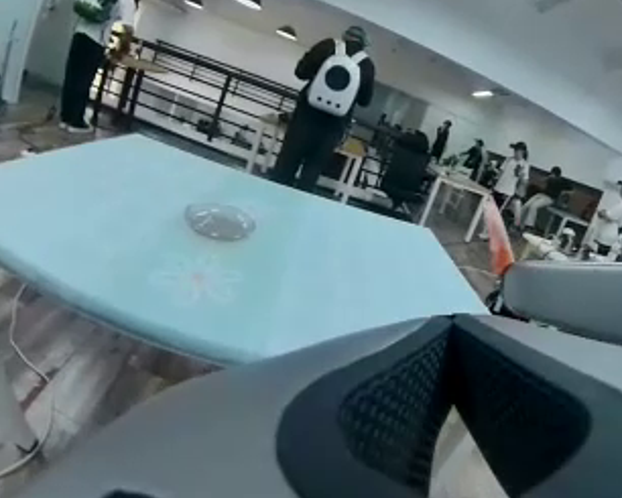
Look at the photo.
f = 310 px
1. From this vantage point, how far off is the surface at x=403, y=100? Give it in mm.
4552 mm.
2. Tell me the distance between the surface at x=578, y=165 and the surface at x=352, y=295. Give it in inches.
214.0 in.
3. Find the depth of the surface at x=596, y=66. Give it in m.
2.509 m.
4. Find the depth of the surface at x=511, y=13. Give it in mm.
2469 mm.
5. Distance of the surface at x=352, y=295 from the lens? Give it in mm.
669 mm.
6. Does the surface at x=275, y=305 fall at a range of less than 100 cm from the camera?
Yep.
